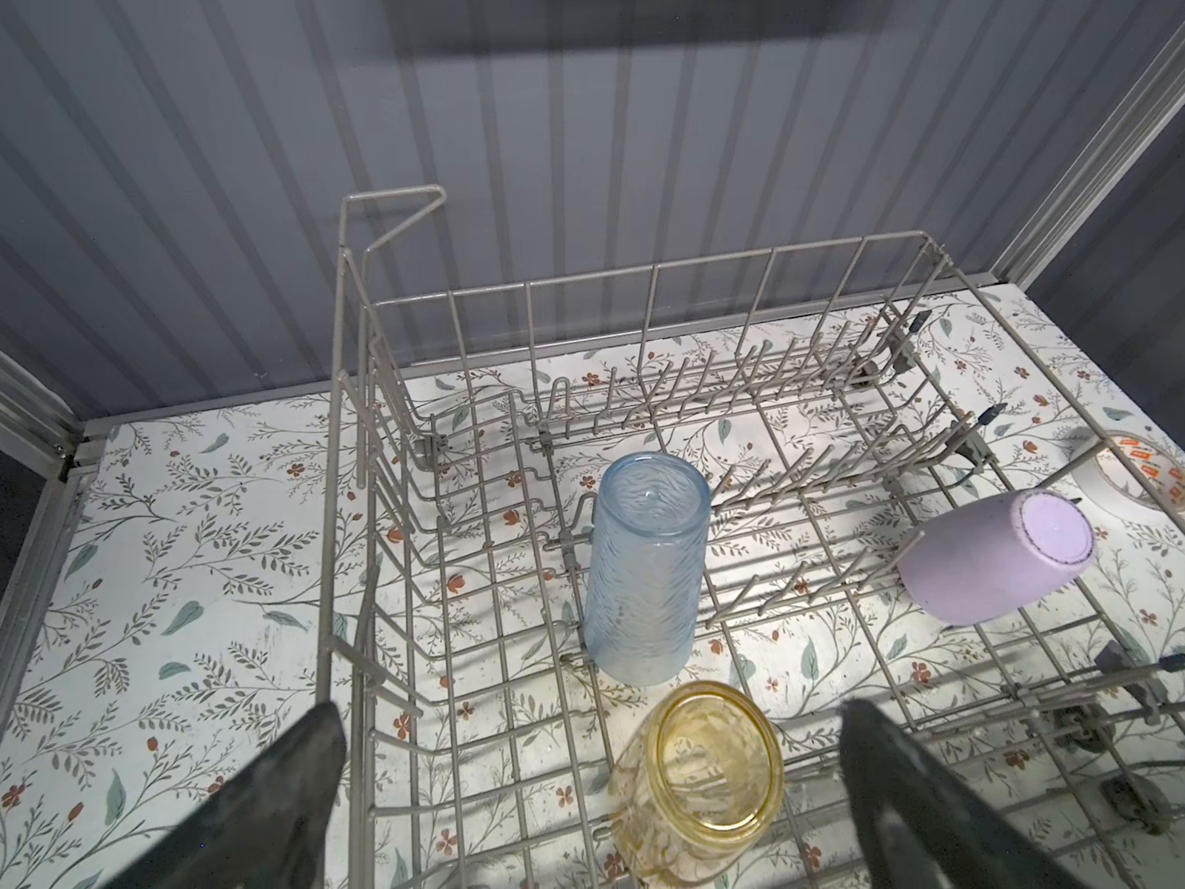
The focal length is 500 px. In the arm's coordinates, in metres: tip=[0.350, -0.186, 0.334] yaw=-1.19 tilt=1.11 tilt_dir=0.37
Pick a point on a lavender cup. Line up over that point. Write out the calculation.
Lavender cup: pixel (995, 554)
Going straight down, the gripper lands at: (578, 815)
Error right in the picture ≈ 0.274 m
Error up in the picture ≈ 0.124 m
Picture right, in the arm's axes = (cos(yaw), sin(yaw)) = (cos(-1.19), sin(-1.19)) = (0.372, -0.928)
Picture up, in the arm's axes = (-sin(yaw), cos(yaw)) = (0.928, 0.372)
Move = error right * picture right + error up * picture up = 0.274 * (0.372, -0.928) + 0.124 * (0.928, 0.372) = (0.217, -0.208) m
Target = tip + move = (0.350, -0.186) + (0.217, -0.208) = (0.567, -0.394) m
Length of the move = sqrt(0.217^2 + (-0.208)^2) = 0.301 m
Lined up already (within 0.02 m)? 0.301 >= 0.02, so no
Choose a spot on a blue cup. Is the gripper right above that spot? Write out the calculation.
Blue cup: pixel (648, 569)
Going straight down, the gripper lands at: (578, 815)
Error right in the picture ≈ 0.038 m
Error up in the picture ≈ 0.101 m
Picture right, in the arm's axes = (cos(yaw), sin(yaw)) = (cos(-1.19), sin(-1.19)) = (0.372, -0.928)
Picture up, in the arm's axes = (-sin(yaw), cos(yaw)) = (0.928, 0.372)
Move = error right * picture right + error up * picture up = 0.038 * (0.372, -0.928) + 0.101 * (0.928, 0.372) = (0.108, 0.002) m
Target = tip + move = (0.350, -0.186) + (0.108, 0.002) = (0.458, -0.184) m
Length of the move = sqrt(0.108^2 + 0.002^2) = 0.108 m
Lined up (within 0.02 m)? 0.108 >= 0.02, so no
